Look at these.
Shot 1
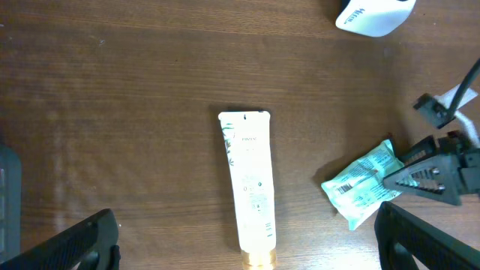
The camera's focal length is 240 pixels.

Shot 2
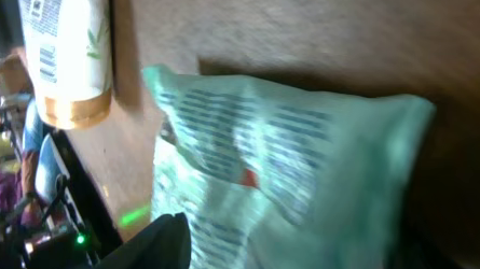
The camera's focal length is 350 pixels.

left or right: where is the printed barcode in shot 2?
left
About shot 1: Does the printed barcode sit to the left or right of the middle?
right
